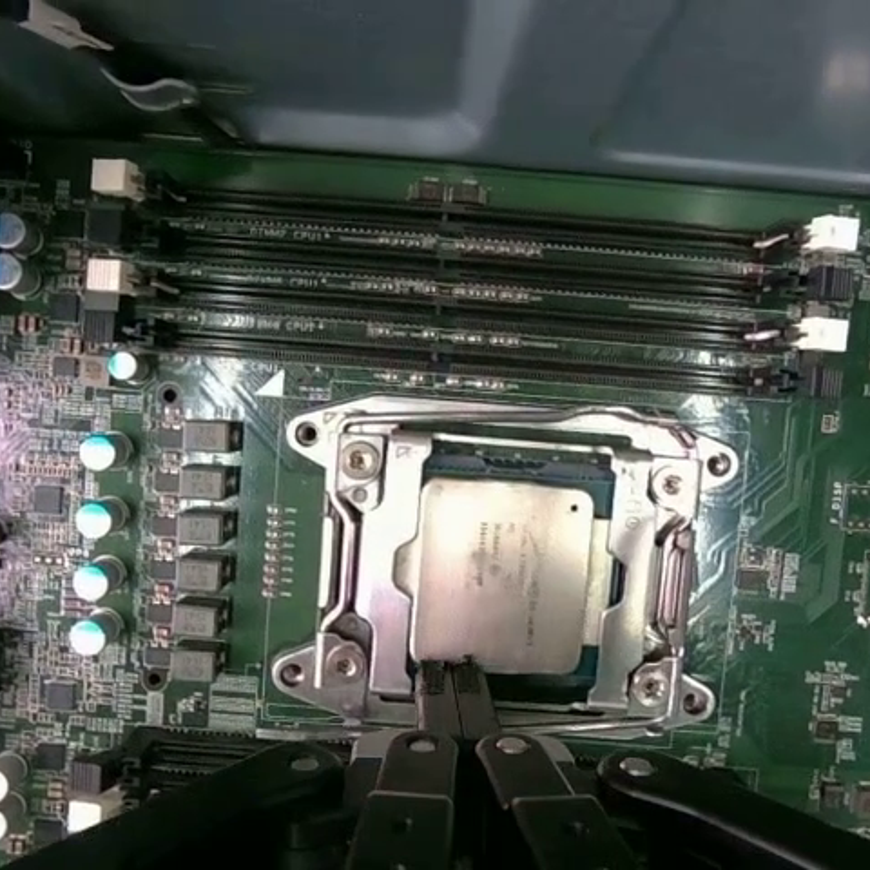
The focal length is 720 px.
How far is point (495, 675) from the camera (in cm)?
16.1
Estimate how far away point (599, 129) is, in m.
0.14
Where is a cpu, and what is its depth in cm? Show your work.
Pixel: (497, 564)
Edge pixels: (487, 667), (501, 481)
Size in pixels = √((501 − 487)² + (667 − 481)²) = 187 px
Actual size ≈ 4.2 cm
Depth = focal length × actual size / size in pixels = 720 × 4.2 / 187 = 16.2 cm
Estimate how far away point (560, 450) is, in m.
0.16
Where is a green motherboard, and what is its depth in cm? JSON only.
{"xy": [869, 510], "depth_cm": 16.7}
